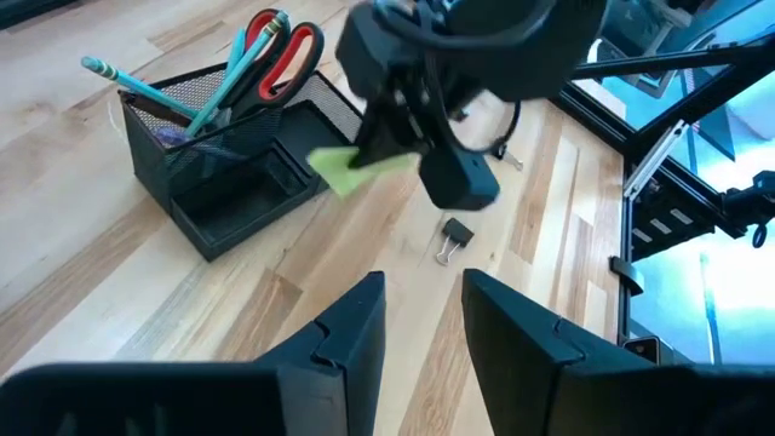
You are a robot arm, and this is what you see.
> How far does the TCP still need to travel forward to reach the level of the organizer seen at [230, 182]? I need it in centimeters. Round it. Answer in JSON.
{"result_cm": 25}
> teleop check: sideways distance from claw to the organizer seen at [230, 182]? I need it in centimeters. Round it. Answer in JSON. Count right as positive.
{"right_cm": -16}
